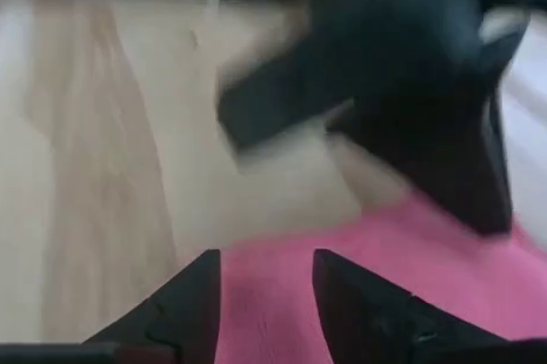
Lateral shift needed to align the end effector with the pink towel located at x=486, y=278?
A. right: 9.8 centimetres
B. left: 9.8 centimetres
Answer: A
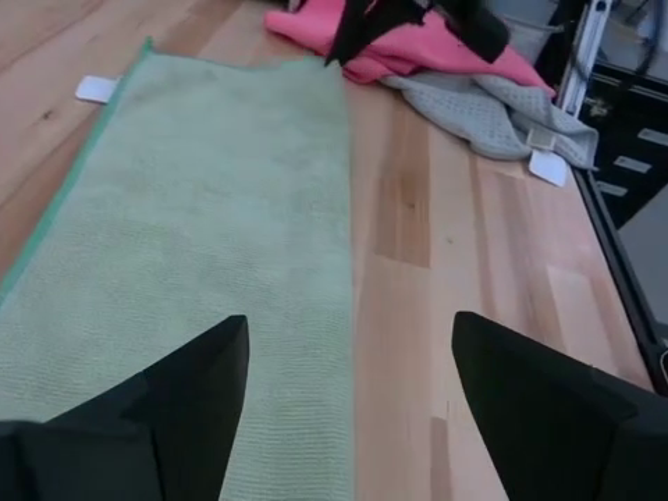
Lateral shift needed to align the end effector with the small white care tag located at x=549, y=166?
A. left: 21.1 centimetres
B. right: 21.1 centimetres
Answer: B
